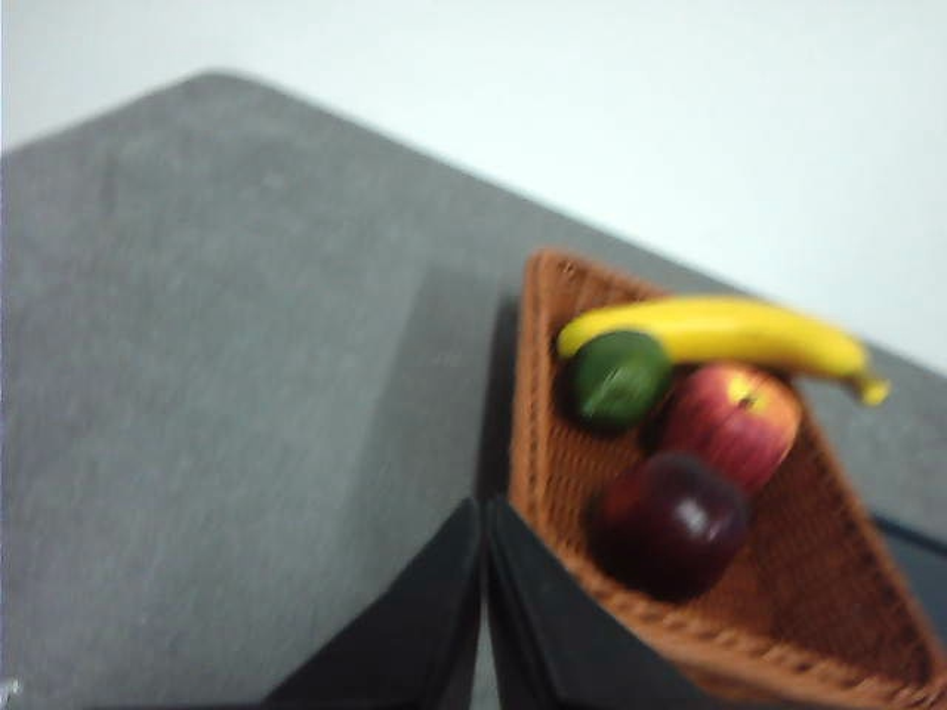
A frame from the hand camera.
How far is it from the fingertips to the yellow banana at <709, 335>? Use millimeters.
344
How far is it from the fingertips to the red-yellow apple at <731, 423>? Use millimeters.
262
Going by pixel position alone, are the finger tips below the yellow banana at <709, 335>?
yes
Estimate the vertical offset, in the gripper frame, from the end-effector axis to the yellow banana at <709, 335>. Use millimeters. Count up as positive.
-68
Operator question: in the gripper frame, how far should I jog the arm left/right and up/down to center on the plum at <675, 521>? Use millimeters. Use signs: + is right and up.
80, -95
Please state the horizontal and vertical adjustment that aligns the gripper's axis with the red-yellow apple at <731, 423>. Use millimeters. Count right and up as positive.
128, -85
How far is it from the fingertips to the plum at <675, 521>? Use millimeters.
185
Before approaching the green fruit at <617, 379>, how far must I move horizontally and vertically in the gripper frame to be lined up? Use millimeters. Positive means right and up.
73, -72
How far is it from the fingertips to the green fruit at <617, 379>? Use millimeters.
262
